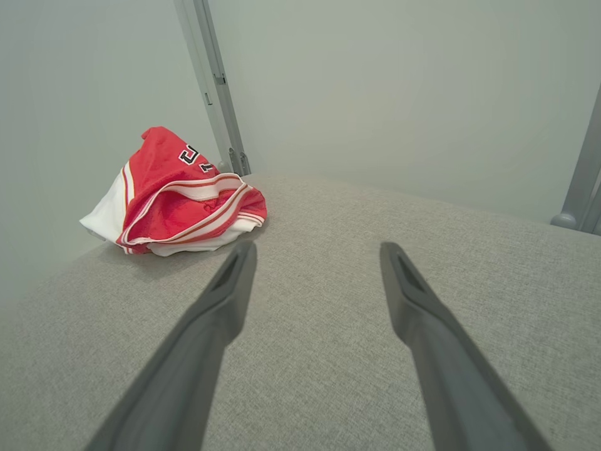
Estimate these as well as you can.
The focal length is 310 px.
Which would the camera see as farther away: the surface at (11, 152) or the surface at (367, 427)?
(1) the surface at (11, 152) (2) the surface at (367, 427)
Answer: (1)
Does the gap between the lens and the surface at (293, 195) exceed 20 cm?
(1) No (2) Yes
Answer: (2)
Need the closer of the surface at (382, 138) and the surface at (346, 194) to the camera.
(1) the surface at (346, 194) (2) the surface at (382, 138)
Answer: (1)
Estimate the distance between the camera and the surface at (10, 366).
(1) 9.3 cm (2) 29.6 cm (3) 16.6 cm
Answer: (2)
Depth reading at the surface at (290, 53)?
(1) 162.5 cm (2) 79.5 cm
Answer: (2)
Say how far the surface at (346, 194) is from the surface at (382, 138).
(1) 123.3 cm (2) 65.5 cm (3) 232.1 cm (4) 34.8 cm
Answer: (4)
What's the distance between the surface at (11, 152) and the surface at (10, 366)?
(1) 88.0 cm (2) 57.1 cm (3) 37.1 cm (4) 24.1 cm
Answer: (2)
